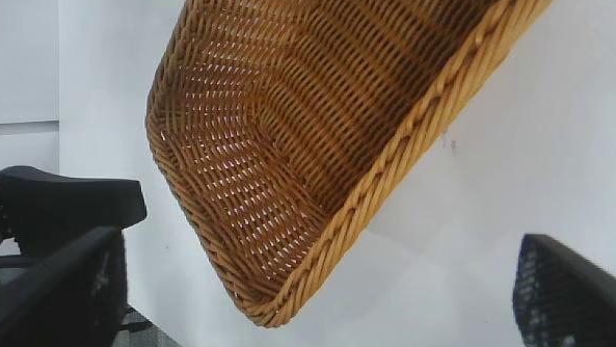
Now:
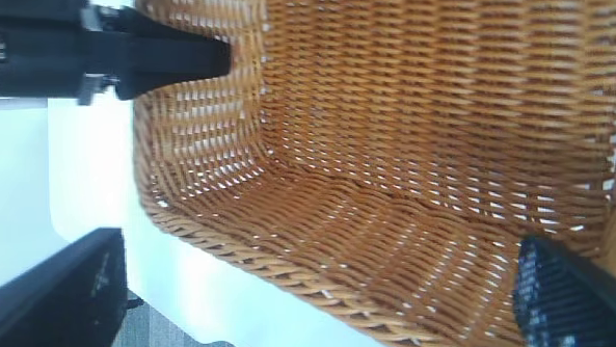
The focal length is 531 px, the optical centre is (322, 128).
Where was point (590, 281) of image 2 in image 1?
on the gripper
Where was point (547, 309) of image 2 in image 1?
on the gripper
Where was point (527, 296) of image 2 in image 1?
on the gripper
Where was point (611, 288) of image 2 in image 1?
on the gripper
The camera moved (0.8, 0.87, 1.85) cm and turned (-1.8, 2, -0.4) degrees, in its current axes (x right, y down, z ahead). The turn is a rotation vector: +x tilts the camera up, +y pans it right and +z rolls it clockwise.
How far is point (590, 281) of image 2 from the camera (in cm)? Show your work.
In image 1: it moves with the camera, so can't triangulate
Depth by eye: about 9.6 cm
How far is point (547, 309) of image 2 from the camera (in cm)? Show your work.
In image 1: it moves with the camera, so can't triangulate
Depth by eye: about 10.7 cm
